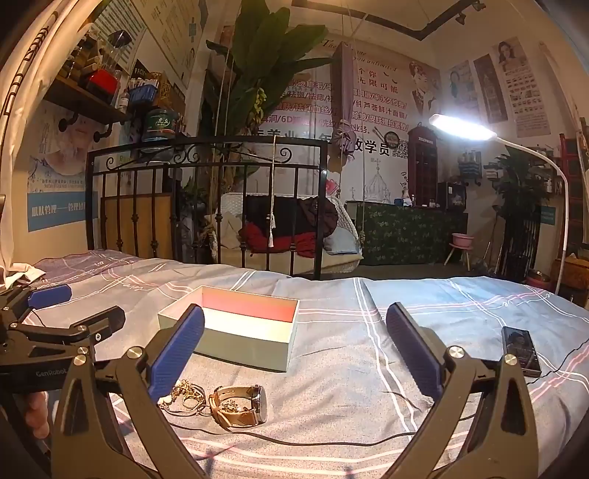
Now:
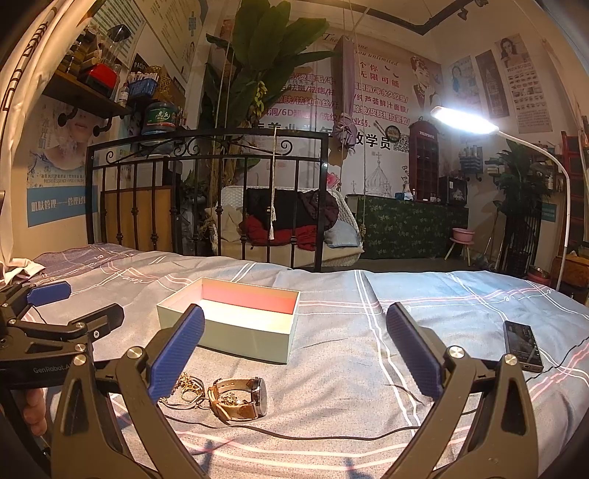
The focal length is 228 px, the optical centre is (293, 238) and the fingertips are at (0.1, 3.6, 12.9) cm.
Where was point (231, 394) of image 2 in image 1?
[232, 401]
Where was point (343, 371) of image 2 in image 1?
[341, 379]
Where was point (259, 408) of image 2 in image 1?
[259, 415]
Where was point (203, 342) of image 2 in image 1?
[203, 350]
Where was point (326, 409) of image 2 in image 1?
[324, 416]
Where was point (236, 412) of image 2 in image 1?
[237, 419]
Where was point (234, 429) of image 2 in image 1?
[235, 435]
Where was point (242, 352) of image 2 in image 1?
[242, 360]
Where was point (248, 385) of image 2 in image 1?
[248, 393]
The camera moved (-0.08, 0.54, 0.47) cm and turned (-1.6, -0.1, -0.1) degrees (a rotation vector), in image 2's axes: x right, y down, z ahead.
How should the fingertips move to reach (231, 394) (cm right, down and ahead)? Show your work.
Match in image 1: (232, 401)
Lens distortion: too large to triangulate
Depth: about 18.4 cm
Right of the camera: about -6.2 cm
Down from the camera: about 15.7 cm
Offset = (right, down, depth) - fingertips = (-6.2, 15.7, 18.4) - (0.1, 3.6, 12.9) = (-6.3, 12.1, 5.5) cm
If I closed now, would that point be between the fingertips? no
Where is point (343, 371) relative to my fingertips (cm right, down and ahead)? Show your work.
Match in image 1: (341, 379)
Lens distortion: too large to triangulate
Depth: about 23.8 cm
Right of the camera: about 6.1 cm
Down from the camera: about 16.3 cm
Offset = (right, down, depth) - fingertips = (6.1, 16.3, 23.8) - (0.1, 3.6, 12.9) = (6.0, 12.7, 10.9) cm
If I closed now, would that point be between the fingertips? no
